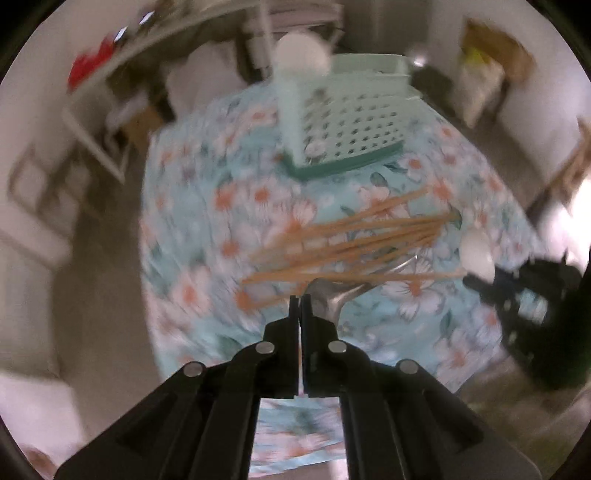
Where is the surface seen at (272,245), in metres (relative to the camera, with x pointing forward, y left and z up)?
(0.238, 0.024, 0.003)

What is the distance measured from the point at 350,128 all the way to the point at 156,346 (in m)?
0.340

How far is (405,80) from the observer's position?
172 mm

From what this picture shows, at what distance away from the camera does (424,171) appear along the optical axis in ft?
0.865

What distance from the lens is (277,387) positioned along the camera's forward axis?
65 mm

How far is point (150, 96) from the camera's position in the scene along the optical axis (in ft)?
2.921

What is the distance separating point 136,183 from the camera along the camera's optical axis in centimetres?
104.1

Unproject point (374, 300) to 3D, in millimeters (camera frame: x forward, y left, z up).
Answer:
(208, -77, -50)

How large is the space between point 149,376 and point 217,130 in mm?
861

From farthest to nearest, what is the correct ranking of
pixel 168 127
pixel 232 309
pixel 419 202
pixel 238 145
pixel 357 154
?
pixel 168 127 → pixel 238 145 → pixel 357 154 → pixel 419 202 → pixel 232 309

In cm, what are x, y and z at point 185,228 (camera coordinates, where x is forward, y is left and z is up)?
(26.5, 14.0, 2.6)

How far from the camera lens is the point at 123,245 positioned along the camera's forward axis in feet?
2.870

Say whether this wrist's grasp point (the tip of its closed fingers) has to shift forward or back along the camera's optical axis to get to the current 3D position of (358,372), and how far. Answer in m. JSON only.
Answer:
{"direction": "back", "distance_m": 0.069}

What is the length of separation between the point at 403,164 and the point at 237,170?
226mm

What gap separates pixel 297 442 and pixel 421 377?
18.6cm

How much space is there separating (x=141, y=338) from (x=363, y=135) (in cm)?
96.0

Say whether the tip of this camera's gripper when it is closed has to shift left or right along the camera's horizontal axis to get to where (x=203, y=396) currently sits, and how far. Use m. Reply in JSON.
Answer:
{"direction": "left", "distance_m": 0.028}

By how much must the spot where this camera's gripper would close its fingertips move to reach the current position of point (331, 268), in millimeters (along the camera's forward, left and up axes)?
(92, -36, 15)

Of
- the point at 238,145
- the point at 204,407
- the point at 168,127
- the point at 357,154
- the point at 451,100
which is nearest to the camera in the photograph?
the point at 204,407

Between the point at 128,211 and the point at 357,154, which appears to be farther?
the point at 128,211

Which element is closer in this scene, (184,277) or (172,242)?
(184,277)

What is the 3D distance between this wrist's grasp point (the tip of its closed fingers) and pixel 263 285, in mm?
98

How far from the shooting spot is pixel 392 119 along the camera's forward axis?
23.0 cm

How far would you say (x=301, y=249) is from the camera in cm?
23.3

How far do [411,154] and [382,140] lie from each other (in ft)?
0.179

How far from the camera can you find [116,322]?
2.379 feet
